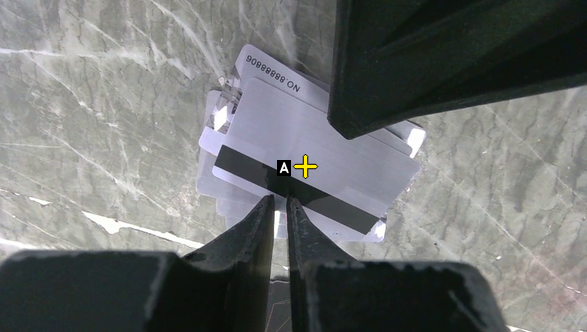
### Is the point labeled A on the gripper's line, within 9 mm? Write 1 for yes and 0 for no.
0

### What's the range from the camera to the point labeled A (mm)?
144

